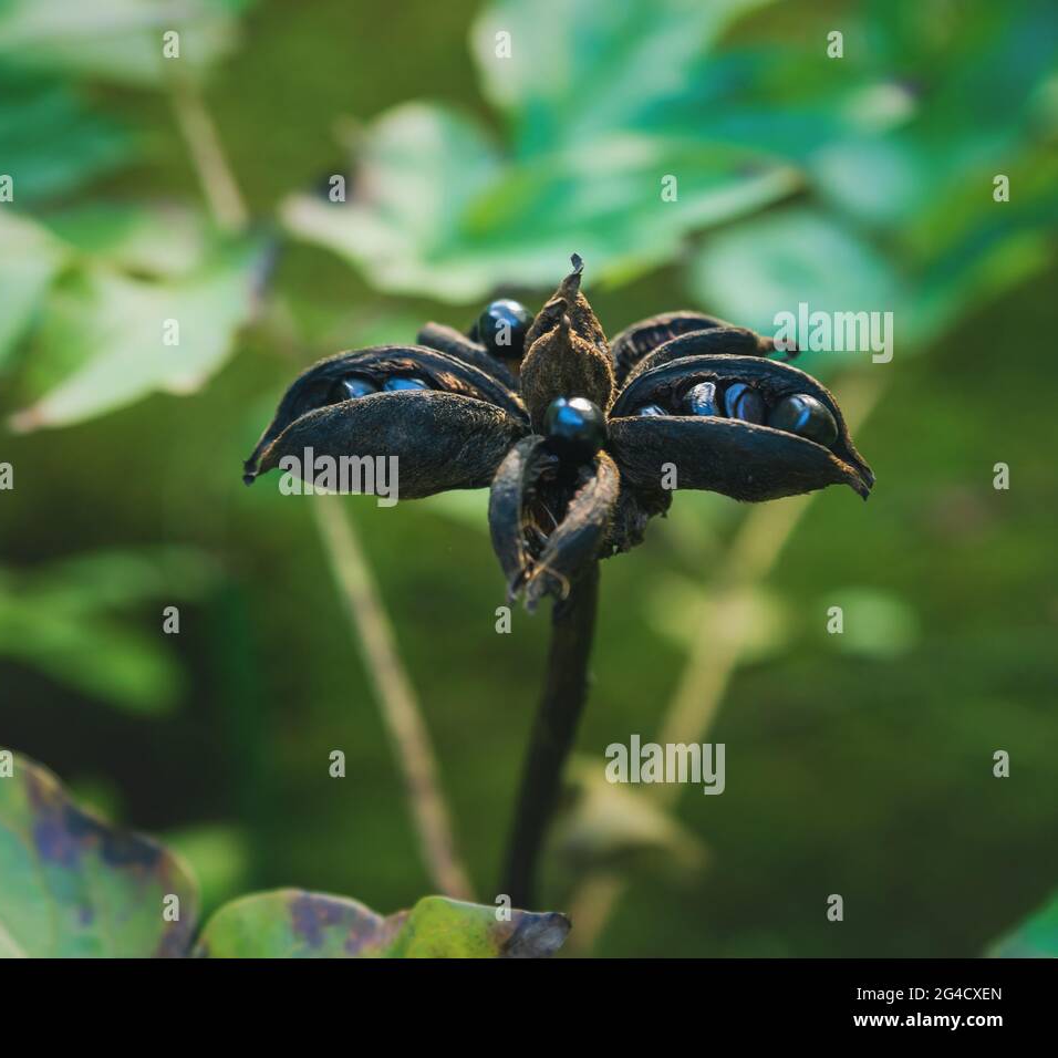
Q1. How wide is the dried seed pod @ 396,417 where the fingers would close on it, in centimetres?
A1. 1.9 centimetres.

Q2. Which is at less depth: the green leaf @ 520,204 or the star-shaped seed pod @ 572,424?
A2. The star-shaped seed pod.

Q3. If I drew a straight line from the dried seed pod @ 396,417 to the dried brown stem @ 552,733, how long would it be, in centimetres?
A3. 5.2 centimetres.

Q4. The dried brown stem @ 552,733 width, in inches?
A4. 0.2 inches.

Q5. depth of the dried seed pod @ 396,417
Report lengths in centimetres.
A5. 21.4 centimetres.

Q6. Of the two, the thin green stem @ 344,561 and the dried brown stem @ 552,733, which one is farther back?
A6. The thin green stem.

